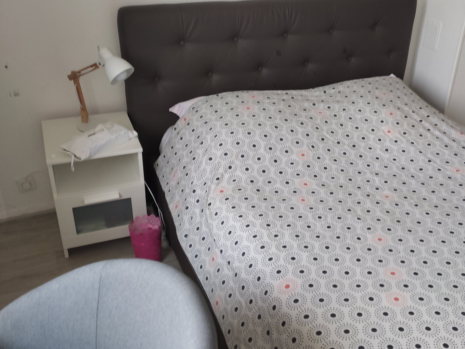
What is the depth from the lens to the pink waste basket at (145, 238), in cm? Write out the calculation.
Opposite edges: (145, 214), (144, 259)
True size parallel to the image plane ≈ 20.4 cm
Size in the image = sqrt((145 - 144)^2 + (259 - 214)^2) = 45 px
Focal length ≈ 520 px
Depth = focal length * true size / size in the image = 520 * 20.4 / 45 = 235.7 cm
